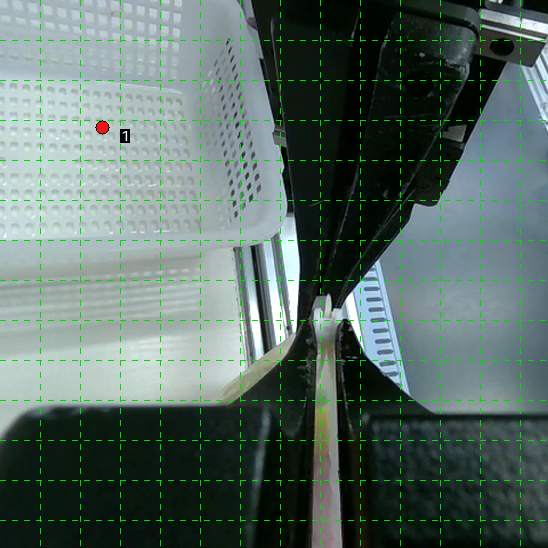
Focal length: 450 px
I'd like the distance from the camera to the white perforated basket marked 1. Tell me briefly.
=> 423 millimetres, roughly.
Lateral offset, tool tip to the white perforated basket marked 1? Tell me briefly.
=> Roughly 218 millimetres to the left.
